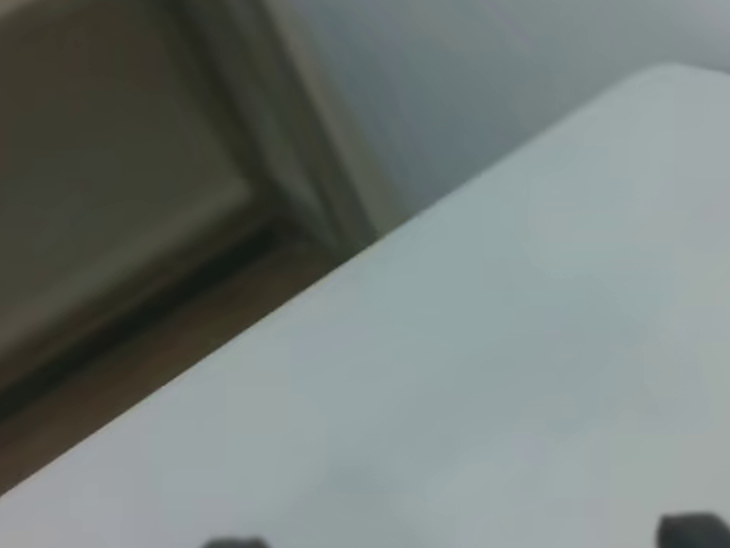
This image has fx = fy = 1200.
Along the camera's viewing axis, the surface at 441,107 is 4.1 feet out.
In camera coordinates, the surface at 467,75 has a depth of 3.9 feet.
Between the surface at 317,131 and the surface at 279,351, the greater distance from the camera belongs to the surface at 317,131.
